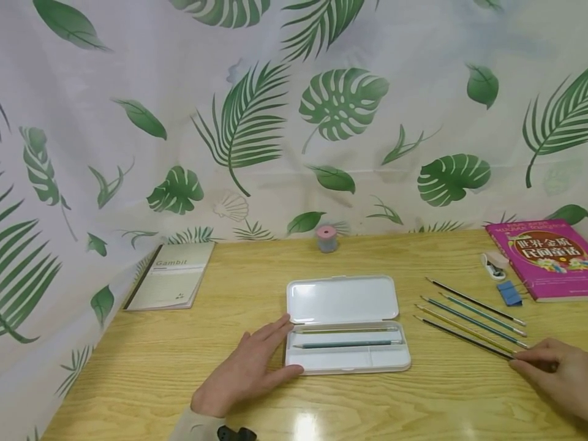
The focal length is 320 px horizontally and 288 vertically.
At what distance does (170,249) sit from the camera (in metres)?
0.81

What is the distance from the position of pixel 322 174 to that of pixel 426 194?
232 millimetres

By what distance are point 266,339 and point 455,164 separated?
497 mm

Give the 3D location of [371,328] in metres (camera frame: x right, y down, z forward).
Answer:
(0.136, 0.210, 0.553)

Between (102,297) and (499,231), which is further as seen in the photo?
(499,231)

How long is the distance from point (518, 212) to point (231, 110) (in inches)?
26.03

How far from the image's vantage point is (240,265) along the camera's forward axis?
0.74 m

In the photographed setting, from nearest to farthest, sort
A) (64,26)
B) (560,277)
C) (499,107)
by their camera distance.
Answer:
(64,26) < (499,107) < (560,277)

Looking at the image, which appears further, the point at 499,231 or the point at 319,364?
the point at 499,231

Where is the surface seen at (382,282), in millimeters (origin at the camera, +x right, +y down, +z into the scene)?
(165, 127, 584)

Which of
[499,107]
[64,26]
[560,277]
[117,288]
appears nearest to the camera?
[64,26]

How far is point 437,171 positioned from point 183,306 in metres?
0.59

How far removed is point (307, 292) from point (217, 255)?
0.28 meters

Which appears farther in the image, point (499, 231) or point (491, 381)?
point (499, 231)

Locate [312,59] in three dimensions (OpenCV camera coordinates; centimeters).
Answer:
(2.8, -27.3, 48.1)

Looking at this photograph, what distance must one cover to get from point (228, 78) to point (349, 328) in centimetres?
51.4

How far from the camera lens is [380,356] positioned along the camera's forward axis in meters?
0.51

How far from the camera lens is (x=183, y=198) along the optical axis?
2.327 feet

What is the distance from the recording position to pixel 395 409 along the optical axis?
17.84 inches

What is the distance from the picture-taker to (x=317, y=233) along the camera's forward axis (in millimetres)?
724

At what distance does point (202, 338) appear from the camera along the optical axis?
596mm

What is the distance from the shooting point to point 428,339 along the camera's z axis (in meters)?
0.53

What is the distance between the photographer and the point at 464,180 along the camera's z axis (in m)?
0.63
